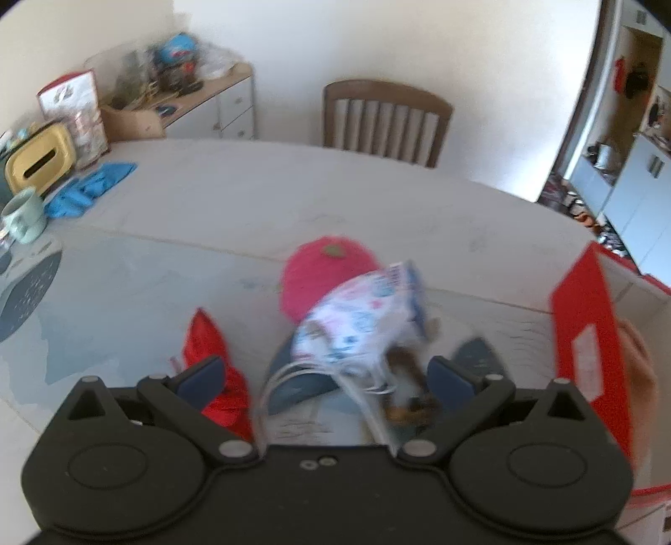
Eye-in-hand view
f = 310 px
For this image, is the table at (378, 201) less than 1 metre away from the camera? True or false? -> True
The spot at pixel (577, 397) to the spot at pixel (389, 328), how far in meters? Roughly is fine. -> Going straight from the spot at pixel (577, 397) to the spot at pixel (389, 328) covers 0.16 metres.
what depth is the spot at pixel (513, 170) at
(in meters) Roughly is fine. -> By my estimate, the spot at pixel (513, 170) is 1.03 metres from the camera.
Tell me: the spot at pixel (577, 397) or the spot at pixel (389, 328), which is nearer the camera? -> Of the two, the spot at pixel (577, 397) and the spot at pixel (389, 328), the one nearest the camera is the spot at pixel (577, 397).
How far from the spot at pixel (201, 261) is the spot at pixel (421, 66) in meters? Roughly is fine. -> The 3D distance between the spot at pixel (421, 66) and the spot at pixel (201, 261) comes to 0.99 metres.
Give me the difference in range between the spot at pixel (254, 271) and the spot at pixel (120, 350), the first being farther. (in meters) Roughly is fine. -> The depth of the spot at pixel (254, 271) exceeds that of the spot at pixel (120, 350) by 0.08 metres.
The spot at pixel (201, 261) or the spot at pixel (421, 66): which one is farther away from the camera? -> Between the spot at pixel (421, 66) and the spot at pixel (201, 261), the one that lies farther from the camera is the spot at pixel (421, 66).
Can you measure the table at (378, 201) to the spot at pixel (254, 271) in meters? Roughly is fine. -> The vector from the table at (378, 201) to the spot at pixel (254, 271) has a length of 0.20 metres.
